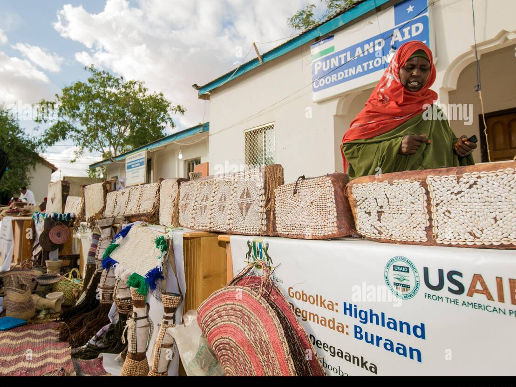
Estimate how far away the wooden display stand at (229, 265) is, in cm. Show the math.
Edge pixels: (224, 234), (227, 282)
True size: about 31.9 cm
Apparent size = sqrt((227 - 224)^2 + (282 - 234)^2) = 48 px
Focal length: about 330 px
Depth = focal length * true size / apparent size = 330 * 31.9 / 48 = 219.3 cm
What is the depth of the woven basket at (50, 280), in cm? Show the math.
Edge pixels: (35, 280), (63, 277)
True size: about 41.8 cm
Apparent size = sqrt((63 - 35)^2 + (280 - 277)^2) = 28 px
Depth = focal length * true size / apparent size = 330 * 41.8 / 28 = 492.6 cm
